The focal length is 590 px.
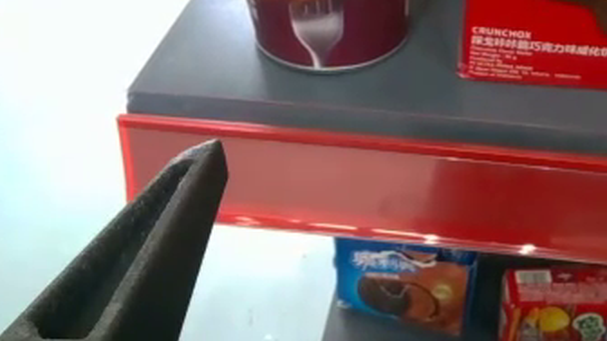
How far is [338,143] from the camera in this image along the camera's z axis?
0.216 m

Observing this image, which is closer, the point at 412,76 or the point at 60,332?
the point at 60,332

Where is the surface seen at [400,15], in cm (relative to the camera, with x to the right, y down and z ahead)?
(3.9, -6.1, 23.3)

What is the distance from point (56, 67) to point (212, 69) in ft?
5.311

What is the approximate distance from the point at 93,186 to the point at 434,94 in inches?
51.83

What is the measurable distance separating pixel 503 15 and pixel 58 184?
139.2cm

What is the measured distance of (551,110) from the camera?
0.675 ft

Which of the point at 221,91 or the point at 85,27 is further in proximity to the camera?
the point at 85,27

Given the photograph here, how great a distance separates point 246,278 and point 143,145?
979 mm

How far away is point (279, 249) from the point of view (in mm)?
1222

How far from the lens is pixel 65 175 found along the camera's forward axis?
1463 millimetres

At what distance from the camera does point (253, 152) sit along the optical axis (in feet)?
0.744

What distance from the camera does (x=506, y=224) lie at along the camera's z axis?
8.31 inches

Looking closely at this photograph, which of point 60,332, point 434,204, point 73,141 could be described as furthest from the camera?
point 73,141

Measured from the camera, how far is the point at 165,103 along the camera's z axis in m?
0.239

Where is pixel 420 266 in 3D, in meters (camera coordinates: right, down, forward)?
(0.108, 0.089, 0.537)

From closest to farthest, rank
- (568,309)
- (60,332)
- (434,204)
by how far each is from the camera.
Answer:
(60,332)
(434,204)
(568,309)

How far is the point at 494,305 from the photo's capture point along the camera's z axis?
22.18 inches

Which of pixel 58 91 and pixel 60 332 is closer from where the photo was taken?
pixel 60 332

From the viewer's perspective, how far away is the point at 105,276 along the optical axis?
9.5cm

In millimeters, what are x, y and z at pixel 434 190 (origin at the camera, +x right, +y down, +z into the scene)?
(48, 7, 213)

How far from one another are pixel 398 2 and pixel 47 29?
1805 mm

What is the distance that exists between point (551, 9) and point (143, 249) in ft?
0.523
